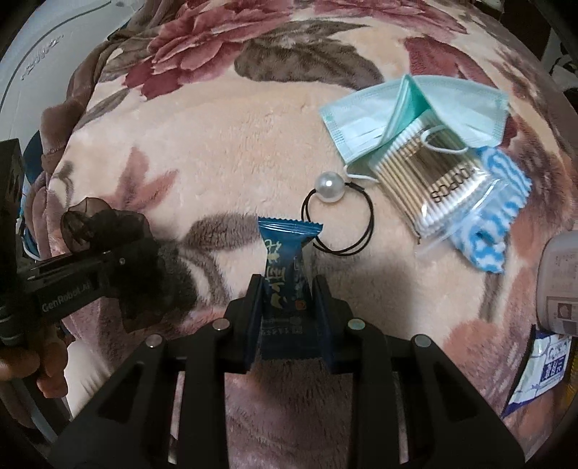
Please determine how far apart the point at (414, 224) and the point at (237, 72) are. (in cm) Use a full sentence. Between the point at (414, 224) and the point at (237, 72), the distance is 33.3 centimeters.
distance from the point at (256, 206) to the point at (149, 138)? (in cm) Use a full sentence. The distance from the point at (256, 206) to the point at (149, 138) is 20.5 centimeters.
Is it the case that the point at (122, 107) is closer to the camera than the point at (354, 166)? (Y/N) N
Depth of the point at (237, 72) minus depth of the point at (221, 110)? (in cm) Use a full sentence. From the viewpoint, the point at (237, 72) is farther than the point at (221, 110) by approximately 6.4 centimeters.
